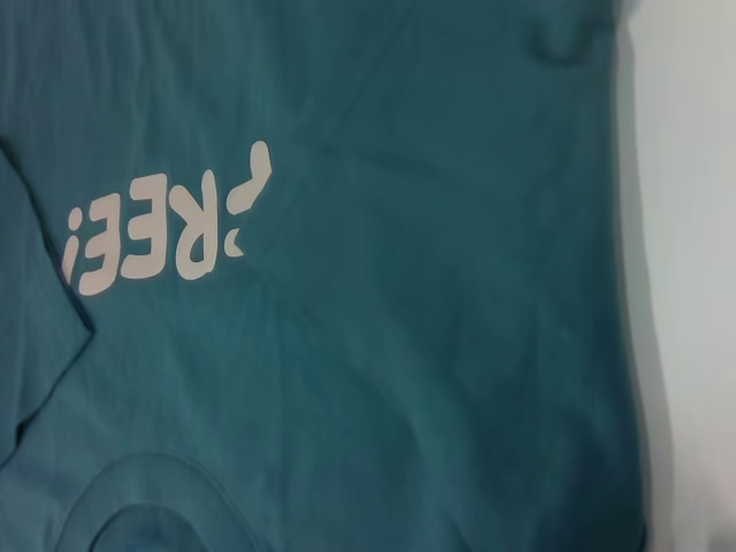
- range to the spot at 546,467 (meters): 0.216
- camera-to-spot at 636,104 distance (meters): 0.213
- the spot at 250,261 observed depth (meters): 0.310
